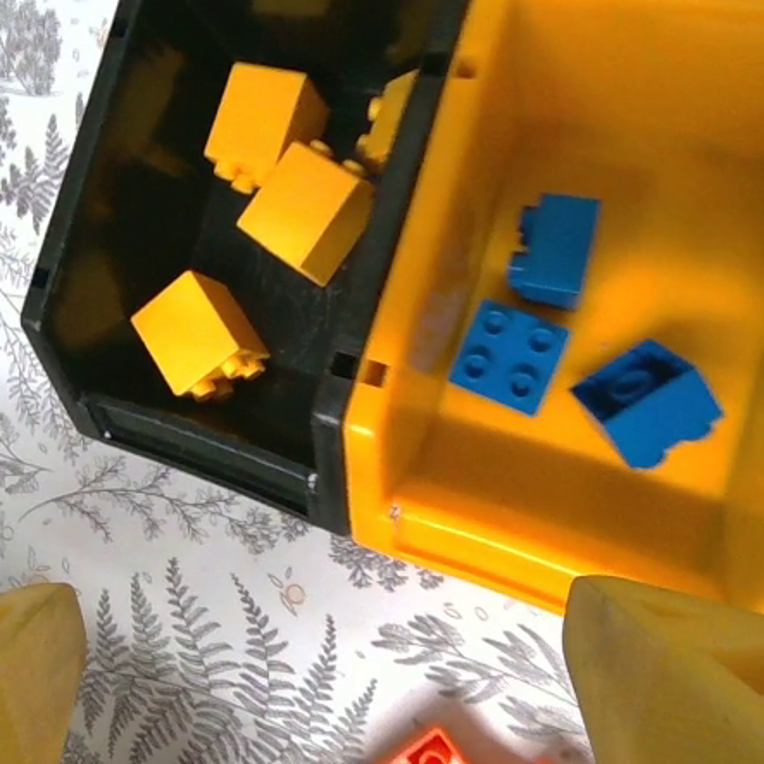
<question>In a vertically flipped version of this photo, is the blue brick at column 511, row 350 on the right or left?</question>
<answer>Right</answer>
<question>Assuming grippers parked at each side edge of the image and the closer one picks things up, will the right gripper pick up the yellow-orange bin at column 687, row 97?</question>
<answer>Yes</answer>
